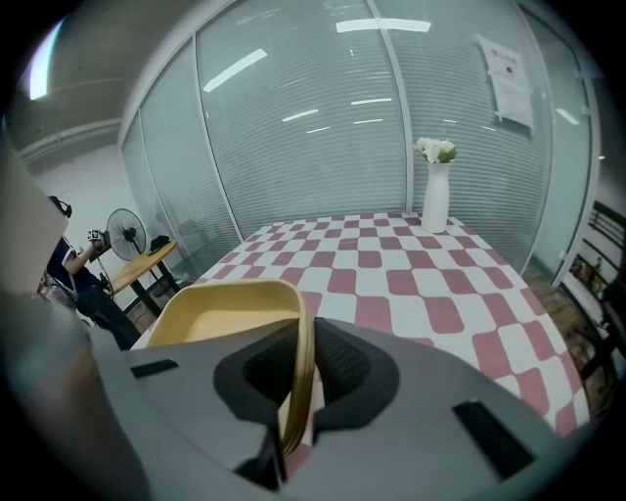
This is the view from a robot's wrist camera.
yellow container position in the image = (211, 318)
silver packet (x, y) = No silver packet in this image
